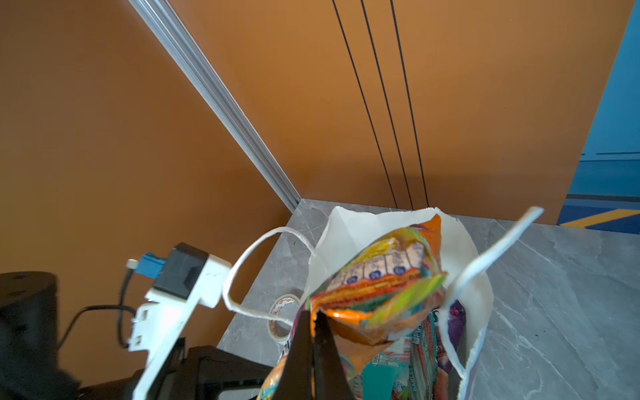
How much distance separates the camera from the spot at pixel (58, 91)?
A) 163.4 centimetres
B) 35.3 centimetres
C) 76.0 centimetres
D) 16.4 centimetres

B

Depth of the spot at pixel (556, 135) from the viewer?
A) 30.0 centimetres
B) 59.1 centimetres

A

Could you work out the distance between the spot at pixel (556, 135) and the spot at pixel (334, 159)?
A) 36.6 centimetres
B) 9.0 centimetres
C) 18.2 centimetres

A

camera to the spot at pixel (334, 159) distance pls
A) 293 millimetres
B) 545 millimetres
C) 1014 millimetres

B

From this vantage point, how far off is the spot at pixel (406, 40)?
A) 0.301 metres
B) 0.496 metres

A

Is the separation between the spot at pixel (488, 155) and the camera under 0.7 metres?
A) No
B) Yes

B

